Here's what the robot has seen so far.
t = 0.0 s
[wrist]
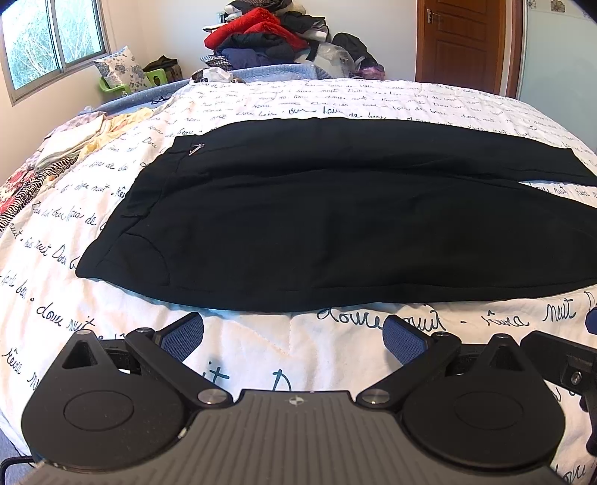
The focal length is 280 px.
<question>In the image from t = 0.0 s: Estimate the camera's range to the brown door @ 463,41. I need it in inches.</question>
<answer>About 61.3 inches.</answer>
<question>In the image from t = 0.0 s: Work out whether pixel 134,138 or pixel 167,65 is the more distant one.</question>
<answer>Pixel 167,65.</answer>
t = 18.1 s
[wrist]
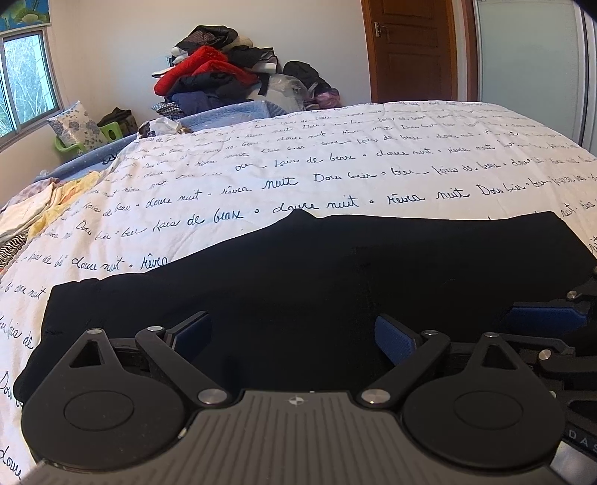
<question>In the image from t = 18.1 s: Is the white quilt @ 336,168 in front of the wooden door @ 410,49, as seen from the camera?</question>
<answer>Yes.</answer>
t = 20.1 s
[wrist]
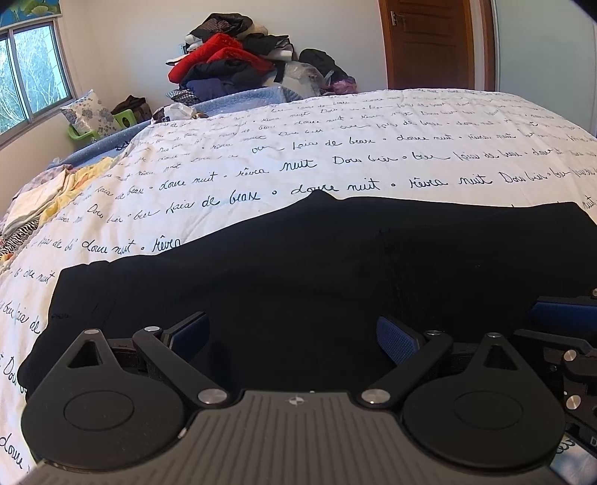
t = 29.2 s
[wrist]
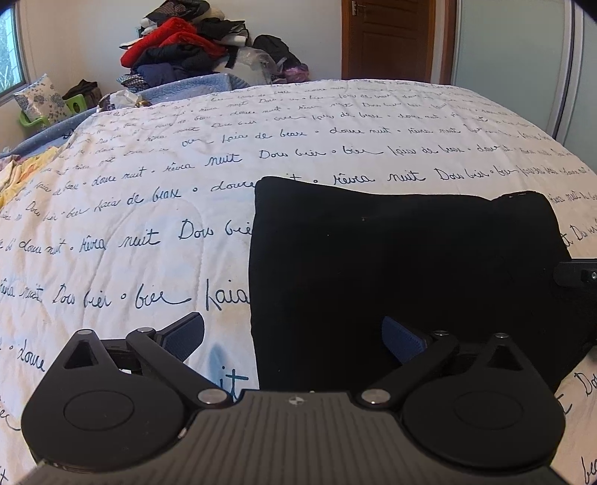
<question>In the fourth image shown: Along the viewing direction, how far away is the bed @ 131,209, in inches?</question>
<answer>About 10.2 inches.</answer>
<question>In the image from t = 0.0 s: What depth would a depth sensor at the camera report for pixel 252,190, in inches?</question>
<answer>About 11.1 inches.</answer>
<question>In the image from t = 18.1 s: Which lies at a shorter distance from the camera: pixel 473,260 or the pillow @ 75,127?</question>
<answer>Pixel 473,260.</answer>
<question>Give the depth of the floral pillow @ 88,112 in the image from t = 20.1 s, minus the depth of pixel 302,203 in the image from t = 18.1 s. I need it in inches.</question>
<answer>47.9 inches.</answer>
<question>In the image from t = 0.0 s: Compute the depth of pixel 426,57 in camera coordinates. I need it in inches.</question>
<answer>About 69.5 inches.</answer>
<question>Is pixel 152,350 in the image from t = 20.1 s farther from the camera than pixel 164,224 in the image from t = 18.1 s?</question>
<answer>No.</answer>
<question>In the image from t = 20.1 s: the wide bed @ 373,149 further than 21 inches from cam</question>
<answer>No.</answer>
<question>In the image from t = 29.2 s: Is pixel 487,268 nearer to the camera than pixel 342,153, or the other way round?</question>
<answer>Pixel 487,268.</answer>
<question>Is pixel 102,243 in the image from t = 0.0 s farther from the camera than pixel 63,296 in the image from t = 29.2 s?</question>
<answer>Yes.</answer>
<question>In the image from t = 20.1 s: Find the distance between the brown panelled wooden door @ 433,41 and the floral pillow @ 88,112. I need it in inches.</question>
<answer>About 114.1 inches.</answer>
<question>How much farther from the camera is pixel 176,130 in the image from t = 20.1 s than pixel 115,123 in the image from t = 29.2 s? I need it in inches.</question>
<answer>4.3 inches.</answer>
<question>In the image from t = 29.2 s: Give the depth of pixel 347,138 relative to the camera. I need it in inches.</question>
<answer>About 13.5 inches.</answer>
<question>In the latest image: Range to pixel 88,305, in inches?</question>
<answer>About 7.0 inches.</answer>
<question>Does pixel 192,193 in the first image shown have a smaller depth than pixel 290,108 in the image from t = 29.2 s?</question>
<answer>Yes.</answer>
